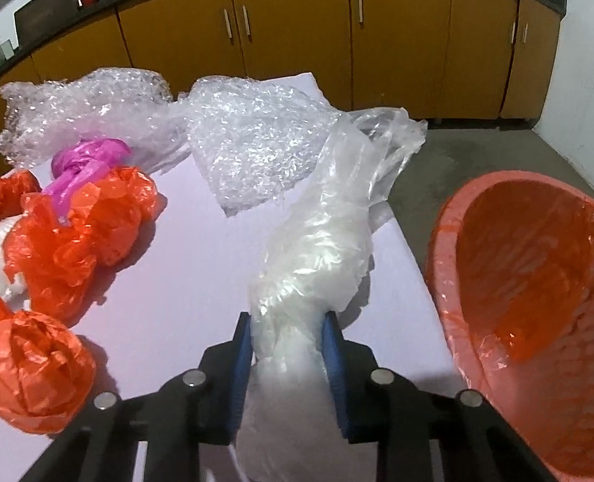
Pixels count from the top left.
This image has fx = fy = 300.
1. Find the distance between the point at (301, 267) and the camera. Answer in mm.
about 122mm
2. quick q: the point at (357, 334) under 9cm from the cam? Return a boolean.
false
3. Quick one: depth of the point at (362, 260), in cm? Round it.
about 13cm
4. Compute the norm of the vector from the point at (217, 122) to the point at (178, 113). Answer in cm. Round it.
about 6cm
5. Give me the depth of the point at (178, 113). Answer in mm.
about 251mm
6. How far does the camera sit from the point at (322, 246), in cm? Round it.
about 13cm
